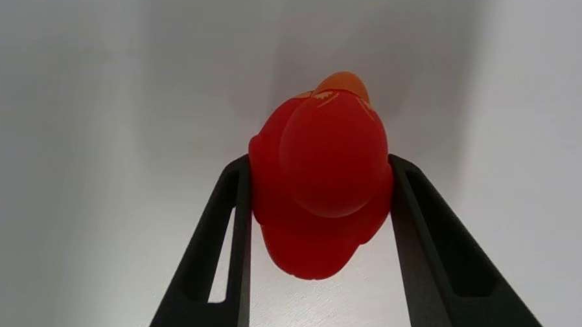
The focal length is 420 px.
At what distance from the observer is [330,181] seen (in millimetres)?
98

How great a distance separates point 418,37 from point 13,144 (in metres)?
0.14

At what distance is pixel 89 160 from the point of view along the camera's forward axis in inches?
5.48

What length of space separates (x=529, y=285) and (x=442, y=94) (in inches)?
3.00

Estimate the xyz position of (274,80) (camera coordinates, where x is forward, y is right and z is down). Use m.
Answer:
(0.137, -0.005, -0.027)

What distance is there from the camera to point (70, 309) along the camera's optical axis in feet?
0.48

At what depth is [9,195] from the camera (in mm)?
140

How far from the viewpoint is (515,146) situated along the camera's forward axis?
14.1 centimetres

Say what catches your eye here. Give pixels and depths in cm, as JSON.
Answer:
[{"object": "round duck", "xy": [319, 190], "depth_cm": 9.8}]

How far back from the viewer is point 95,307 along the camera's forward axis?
0.479 ft

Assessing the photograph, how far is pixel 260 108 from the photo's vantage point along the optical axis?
13.8 centimetres

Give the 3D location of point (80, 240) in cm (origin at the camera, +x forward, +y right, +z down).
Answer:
(14.3, -7.3, 2.7)

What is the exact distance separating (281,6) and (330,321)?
0.356 ft

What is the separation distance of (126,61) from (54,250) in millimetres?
70

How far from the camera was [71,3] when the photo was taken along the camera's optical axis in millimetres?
133
